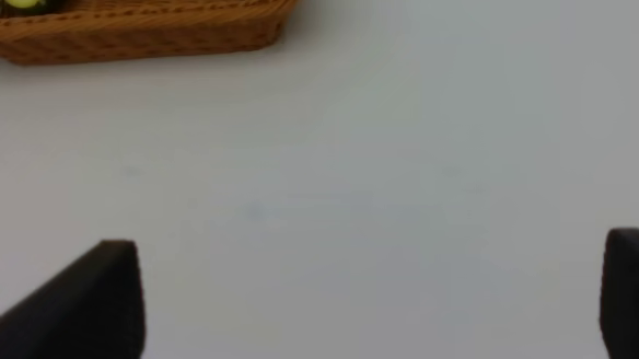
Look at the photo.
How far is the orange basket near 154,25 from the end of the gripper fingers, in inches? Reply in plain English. The separation between the fingertips and the orange basket near 154,25 measures 16.1 inches.
